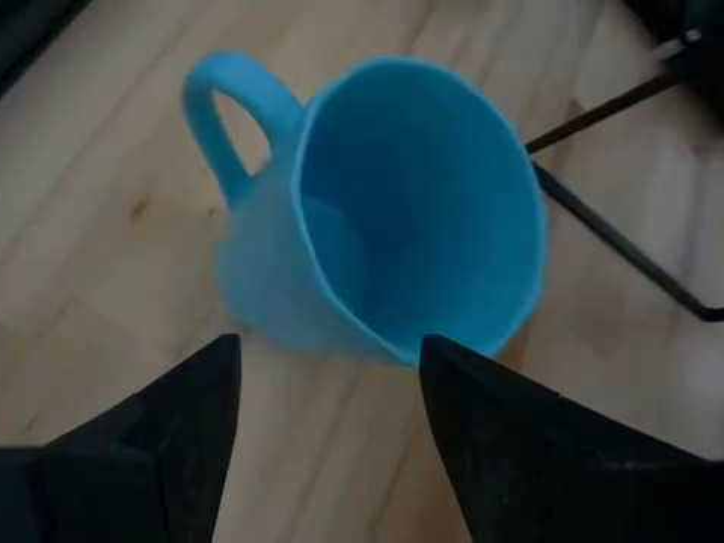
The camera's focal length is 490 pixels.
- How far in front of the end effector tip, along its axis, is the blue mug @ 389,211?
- 9 centimetres more.
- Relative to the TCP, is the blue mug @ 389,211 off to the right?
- Yes.
